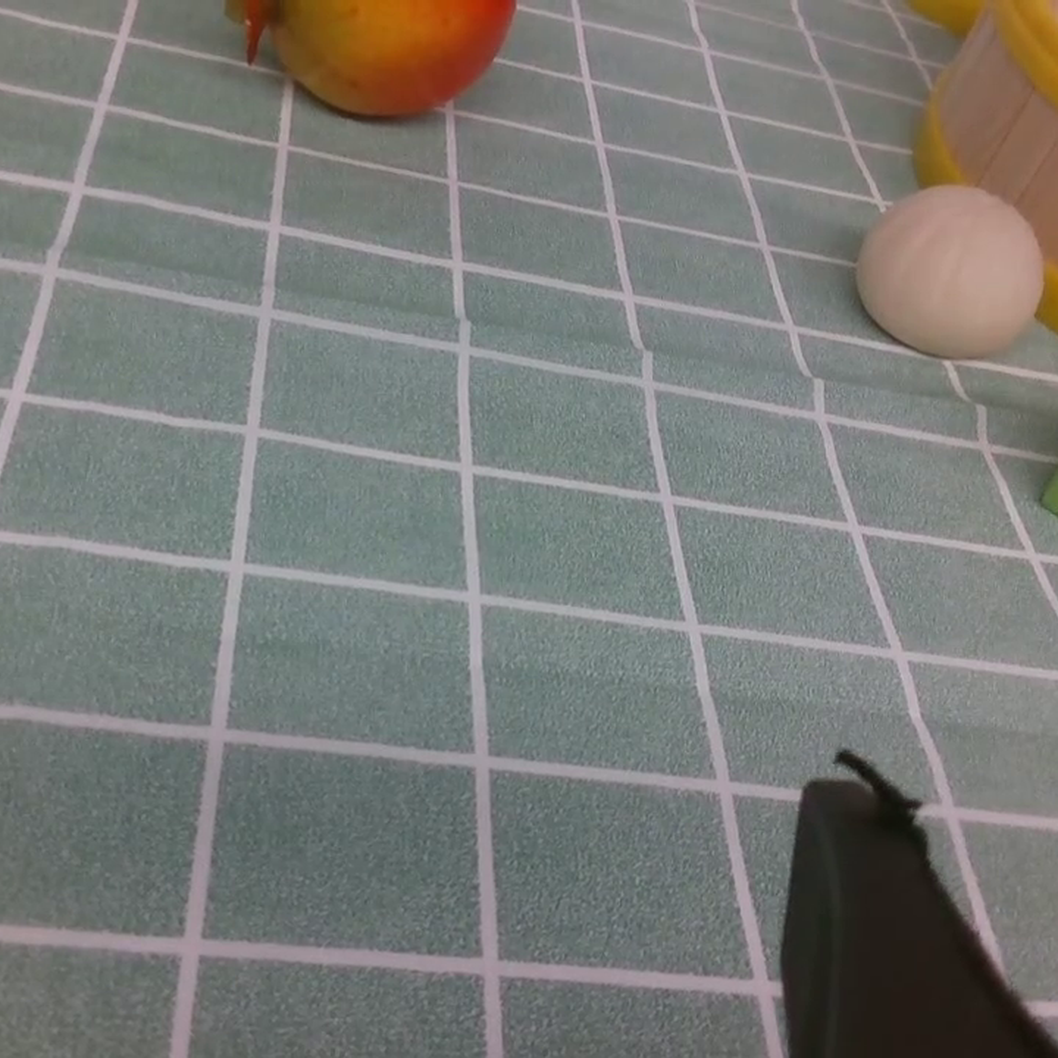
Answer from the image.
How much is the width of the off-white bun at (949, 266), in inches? 1.9 in
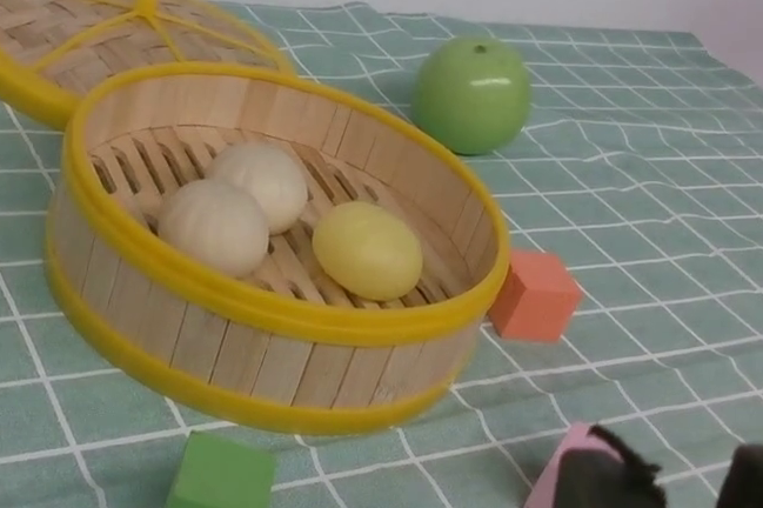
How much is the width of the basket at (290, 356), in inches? 7.7 in
